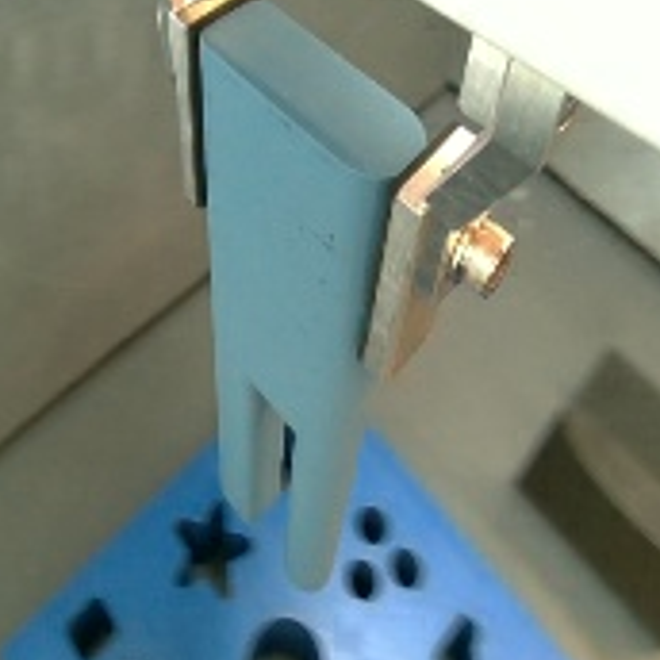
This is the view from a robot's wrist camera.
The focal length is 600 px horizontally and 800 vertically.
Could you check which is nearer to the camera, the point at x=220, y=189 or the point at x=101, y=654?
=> the point at x=220, y=189
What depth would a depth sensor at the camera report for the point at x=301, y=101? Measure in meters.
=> 0.12 m
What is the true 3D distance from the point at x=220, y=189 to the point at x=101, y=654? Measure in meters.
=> 0.23 m
